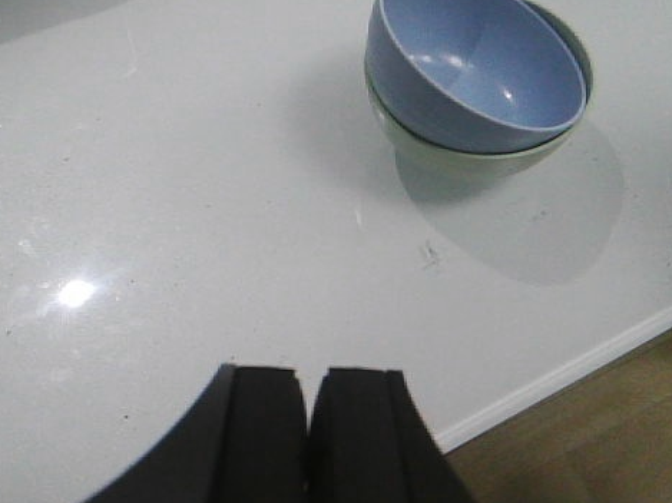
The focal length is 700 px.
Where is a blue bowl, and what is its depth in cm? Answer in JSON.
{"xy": [464, 65], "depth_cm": 45.8}
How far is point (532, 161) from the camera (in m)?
0.396
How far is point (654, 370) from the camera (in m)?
1.194
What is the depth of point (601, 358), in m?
0.384
